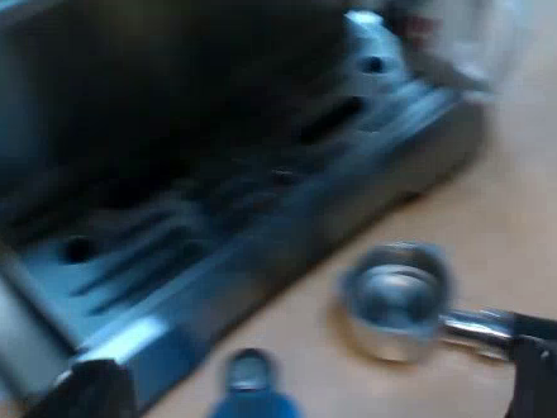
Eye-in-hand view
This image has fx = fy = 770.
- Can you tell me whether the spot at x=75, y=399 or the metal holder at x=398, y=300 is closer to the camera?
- The spot at x=75, y=399.
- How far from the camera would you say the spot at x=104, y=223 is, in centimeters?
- ~41.8 centimeters.
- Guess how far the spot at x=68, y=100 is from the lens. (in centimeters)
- ~42.8 centimeters.
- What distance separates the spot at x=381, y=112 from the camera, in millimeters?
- ~472 millimeters.
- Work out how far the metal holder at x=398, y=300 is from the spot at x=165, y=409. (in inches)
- ~5.5 inches.
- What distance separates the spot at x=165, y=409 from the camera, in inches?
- ~15.9 inches.
